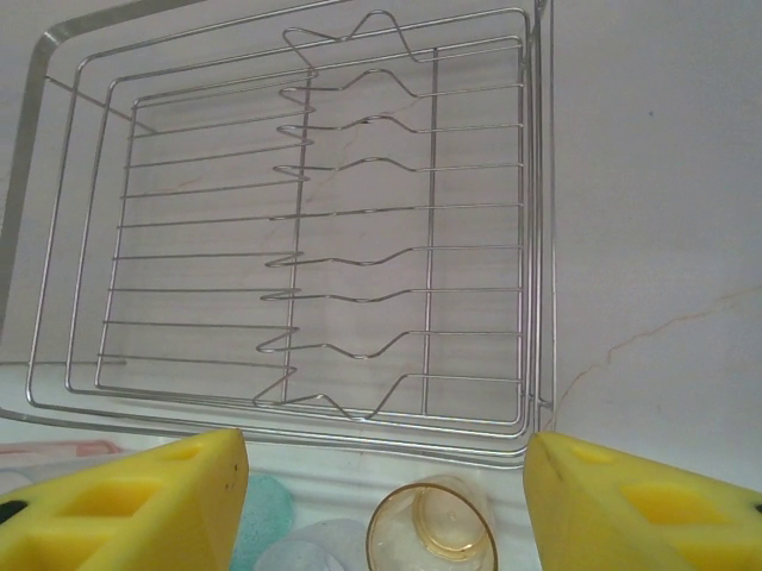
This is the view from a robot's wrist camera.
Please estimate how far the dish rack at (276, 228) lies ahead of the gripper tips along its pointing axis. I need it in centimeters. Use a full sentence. The forward distance from the fingertips along the gripper's axis to the dish rack at (276, 228) is 31.8 cm.
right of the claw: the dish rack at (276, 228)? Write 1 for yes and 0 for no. 0
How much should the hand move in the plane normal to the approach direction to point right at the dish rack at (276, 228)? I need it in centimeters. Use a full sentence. To line the gripper up with the dish rack at (276, 228) in its own frame, it should move 9.4 cm to the left and 6.8 cm down.
